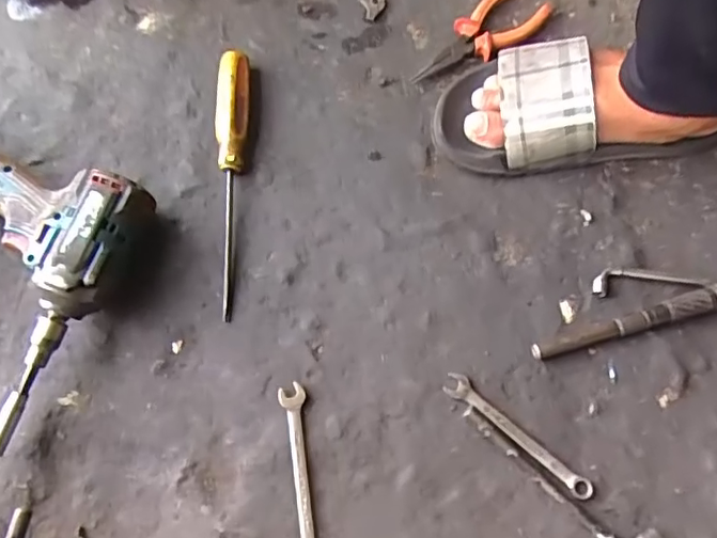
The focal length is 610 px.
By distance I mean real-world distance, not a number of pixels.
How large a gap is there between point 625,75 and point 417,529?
39.3 cm

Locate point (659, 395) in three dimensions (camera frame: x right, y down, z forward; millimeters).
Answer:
(249, 105, 513)

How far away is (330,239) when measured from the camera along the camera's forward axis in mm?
538

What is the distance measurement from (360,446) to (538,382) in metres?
0.15

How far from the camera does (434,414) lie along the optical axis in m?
0.50

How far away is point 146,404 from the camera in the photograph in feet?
1.62

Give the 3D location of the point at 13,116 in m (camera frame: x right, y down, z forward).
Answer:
(-0.323, -0.142, 0.560)

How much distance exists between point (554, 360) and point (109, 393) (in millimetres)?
370

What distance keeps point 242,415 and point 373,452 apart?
0.11 meters

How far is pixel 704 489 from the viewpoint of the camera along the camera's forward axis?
19.29 inches

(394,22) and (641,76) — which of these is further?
(394,22)

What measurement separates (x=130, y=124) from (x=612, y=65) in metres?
0.43

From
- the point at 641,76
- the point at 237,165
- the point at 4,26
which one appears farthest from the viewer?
the point at 4,26

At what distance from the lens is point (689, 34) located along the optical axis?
1.300ft

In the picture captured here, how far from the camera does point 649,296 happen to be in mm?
539

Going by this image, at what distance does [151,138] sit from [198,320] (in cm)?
18.1

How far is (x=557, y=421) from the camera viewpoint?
504mm

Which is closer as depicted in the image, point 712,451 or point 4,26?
point 712,451

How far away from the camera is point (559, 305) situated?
526 millimetres

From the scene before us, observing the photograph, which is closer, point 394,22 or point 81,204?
point 81,204

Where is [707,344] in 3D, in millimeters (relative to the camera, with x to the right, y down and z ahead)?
(296, 64, 527)

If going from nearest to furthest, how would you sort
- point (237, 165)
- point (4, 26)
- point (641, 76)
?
point (641, 76) → point (237, 165) → point (4, 26)

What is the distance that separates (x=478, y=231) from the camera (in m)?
0.54
